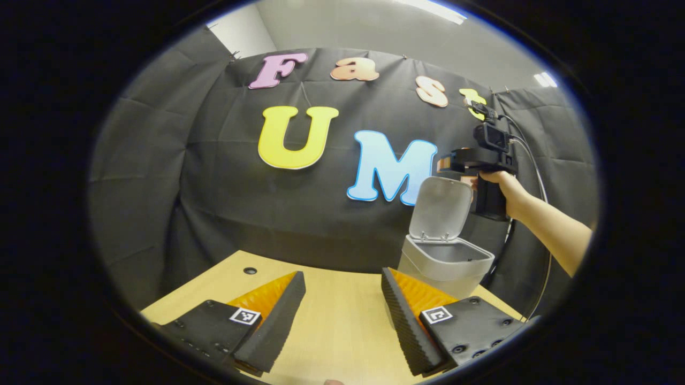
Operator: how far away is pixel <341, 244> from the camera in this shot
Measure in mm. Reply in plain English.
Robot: In camera coordinates, pixel <341, 244> has a depth of 713 millimeters.
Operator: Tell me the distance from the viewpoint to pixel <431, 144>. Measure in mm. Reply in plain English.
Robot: The camera sees pixel <431, 144> at a depth of 675 millimeters.
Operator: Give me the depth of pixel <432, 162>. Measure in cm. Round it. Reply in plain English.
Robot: The estimated depth of pixel <432, 162> from the camera is 69 centimeters.
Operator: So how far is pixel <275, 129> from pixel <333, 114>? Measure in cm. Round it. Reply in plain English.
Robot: The Euclidean distance from pixel <275, 129> to pixel <333, 114> measures 26 centimeters.
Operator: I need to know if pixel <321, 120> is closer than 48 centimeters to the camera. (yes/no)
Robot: no
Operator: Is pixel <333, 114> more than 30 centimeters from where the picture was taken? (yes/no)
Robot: yes
